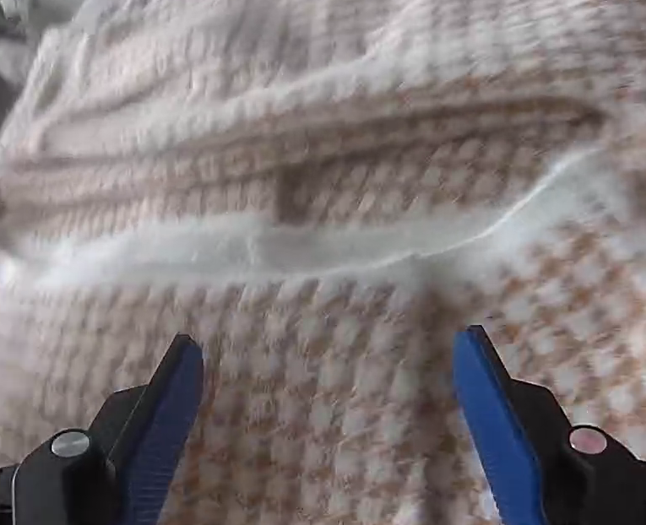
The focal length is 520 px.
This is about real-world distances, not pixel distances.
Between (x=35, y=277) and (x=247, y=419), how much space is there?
0.159 meters

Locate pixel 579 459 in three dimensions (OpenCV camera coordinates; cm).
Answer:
(3.9, 3.1, 7.0)

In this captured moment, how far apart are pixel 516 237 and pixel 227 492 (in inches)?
5.20

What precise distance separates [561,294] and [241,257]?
0.117 metres

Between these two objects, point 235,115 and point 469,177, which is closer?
point 469,177

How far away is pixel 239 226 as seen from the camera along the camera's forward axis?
0.206m

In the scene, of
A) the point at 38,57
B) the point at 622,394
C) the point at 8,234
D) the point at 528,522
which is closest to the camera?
the point at 528,522

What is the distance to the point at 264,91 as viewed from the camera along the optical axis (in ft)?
0.692

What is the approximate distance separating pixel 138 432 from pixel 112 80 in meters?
0.280

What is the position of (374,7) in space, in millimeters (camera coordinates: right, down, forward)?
(26, -128, 240)

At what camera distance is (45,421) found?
200mm

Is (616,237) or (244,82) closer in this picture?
(616,237)

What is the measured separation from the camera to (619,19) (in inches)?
6.56

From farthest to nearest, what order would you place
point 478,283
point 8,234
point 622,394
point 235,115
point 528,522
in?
point 8,234, point 235,115, point 478,283, point 622,394, point 528,522

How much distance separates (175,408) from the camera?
3.84 inches

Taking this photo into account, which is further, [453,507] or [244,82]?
[244,82]

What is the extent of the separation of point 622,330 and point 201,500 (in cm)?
15.1

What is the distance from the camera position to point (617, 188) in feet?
0.477

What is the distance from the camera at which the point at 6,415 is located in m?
0.218

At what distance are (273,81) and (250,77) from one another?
1.4 centimetres

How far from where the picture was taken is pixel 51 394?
0.204m

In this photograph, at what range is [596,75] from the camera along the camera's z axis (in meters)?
0.162

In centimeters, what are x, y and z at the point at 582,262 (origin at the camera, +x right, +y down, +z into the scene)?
(7.9, 0.1, 14.5)
